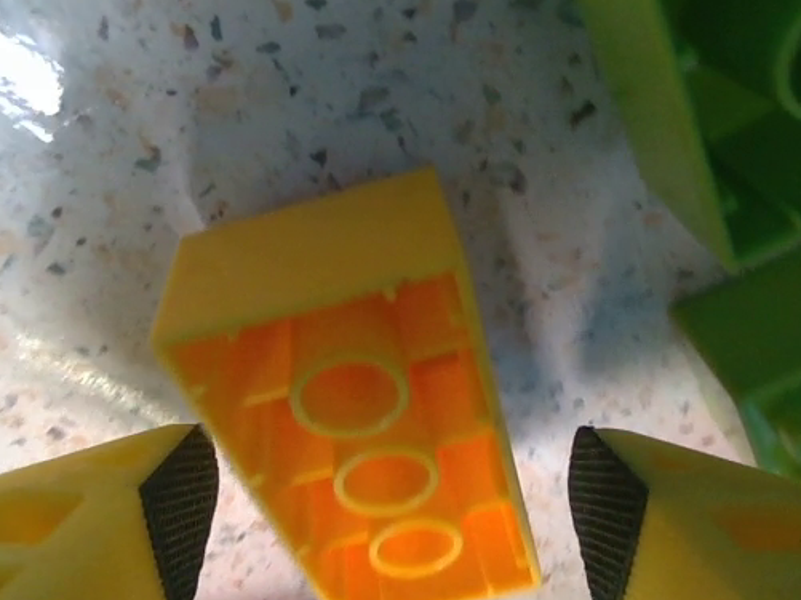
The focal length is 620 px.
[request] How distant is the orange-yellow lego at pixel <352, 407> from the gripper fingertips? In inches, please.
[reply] Approximately 1.1 inches.
